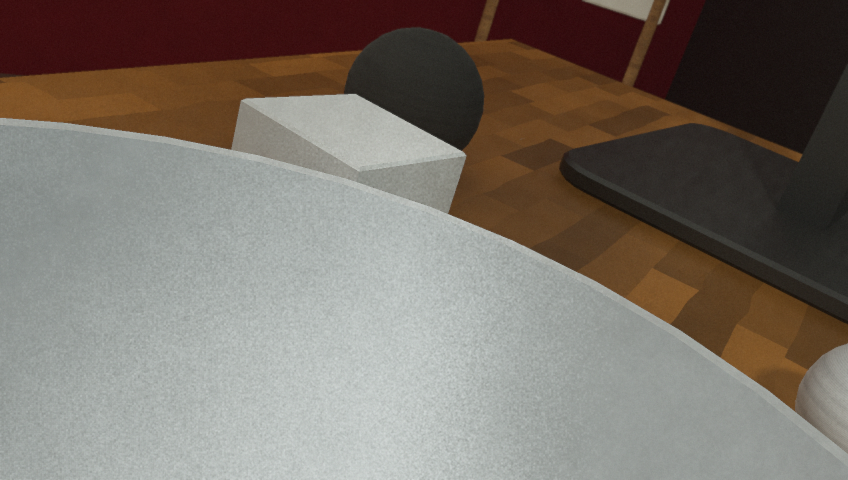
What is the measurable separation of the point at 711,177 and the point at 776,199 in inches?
1.37

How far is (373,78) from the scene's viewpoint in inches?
12.55

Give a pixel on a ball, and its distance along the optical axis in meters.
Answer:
(421,82), 0.314 meters

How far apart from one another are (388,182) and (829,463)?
0.103 meters

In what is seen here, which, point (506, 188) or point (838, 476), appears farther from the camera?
point (506, 188)

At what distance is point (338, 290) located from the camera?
0.509 ft

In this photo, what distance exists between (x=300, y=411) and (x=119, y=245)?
0.142 feet

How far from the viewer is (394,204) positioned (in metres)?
0.152

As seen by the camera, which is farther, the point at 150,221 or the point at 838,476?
the point at 150,221

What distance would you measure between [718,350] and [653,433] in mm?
157

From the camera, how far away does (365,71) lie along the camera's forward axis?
322 millimetres

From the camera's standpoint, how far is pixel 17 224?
0.140 m

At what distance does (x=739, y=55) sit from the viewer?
3.744 meters

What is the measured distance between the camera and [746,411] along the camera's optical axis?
4.94 inches

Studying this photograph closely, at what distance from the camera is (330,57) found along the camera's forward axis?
48.2 cm

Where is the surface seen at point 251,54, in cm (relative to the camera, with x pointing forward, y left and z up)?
(283.4, 57.8, 62.2)

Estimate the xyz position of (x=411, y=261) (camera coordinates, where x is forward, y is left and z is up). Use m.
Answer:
(0.154, 0.002, -0.004)

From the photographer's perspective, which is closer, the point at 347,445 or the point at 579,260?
the point at 347,445
